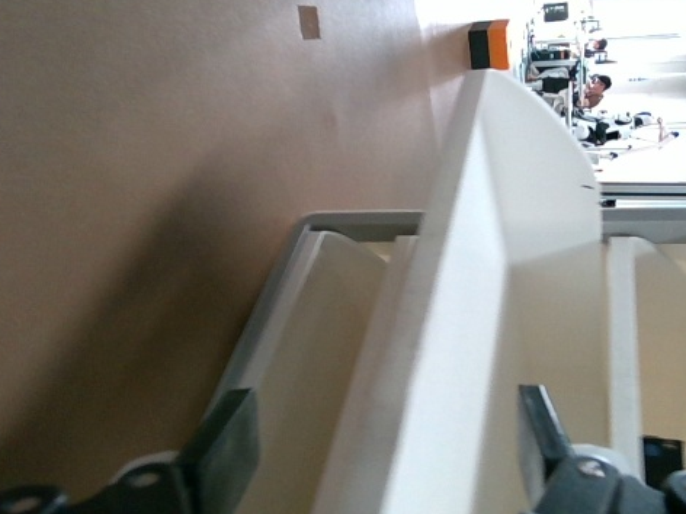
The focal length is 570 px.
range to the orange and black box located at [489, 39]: 93 cm
